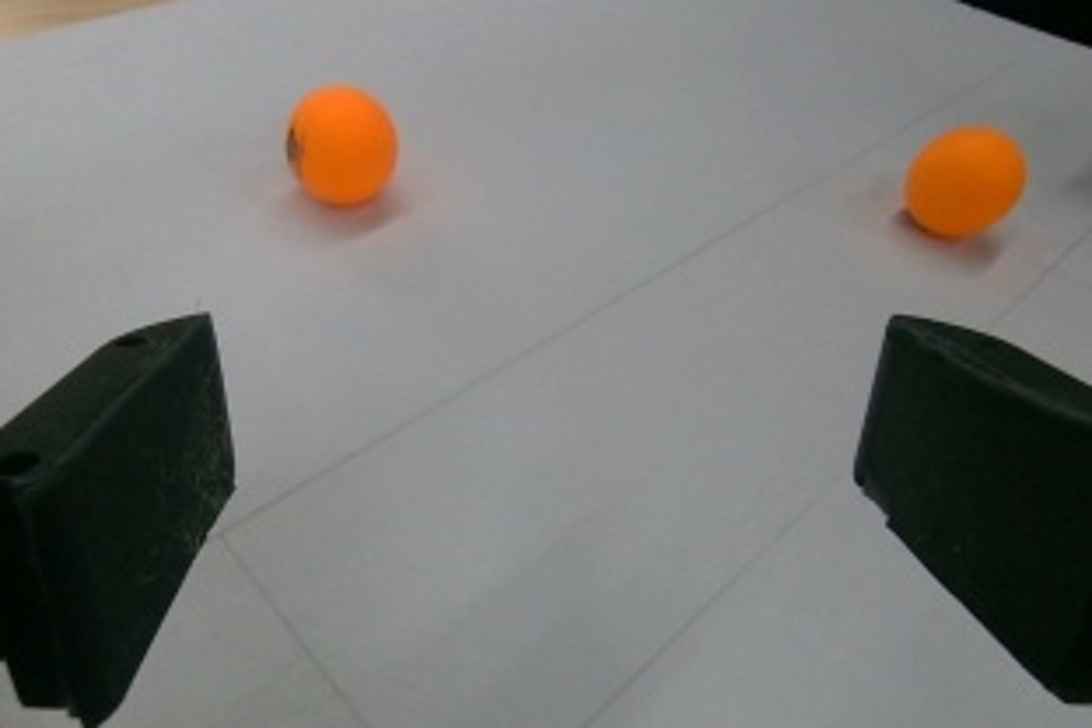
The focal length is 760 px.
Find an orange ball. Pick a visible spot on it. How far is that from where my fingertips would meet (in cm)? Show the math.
Where the fingertips would meet: at (529, 387), depth ≈ 10.8 cm
Orange ball: at (967, 173), depth ≈ 27.9 cm
Ahead = object depth - fingertip depth = 27.9 - 10.8 = 17.1 cm
Right of the fingertips ≈ 17.0 cm
Down from the fingertips ≈ -8.7 cm
Straight-line distance = √(ahead² + right² + down²) = √(17.1² + 17.0² + (-8.7)²) = 25.6 cm
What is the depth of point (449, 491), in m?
0.20
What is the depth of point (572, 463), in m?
0.21
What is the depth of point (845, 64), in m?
0.41
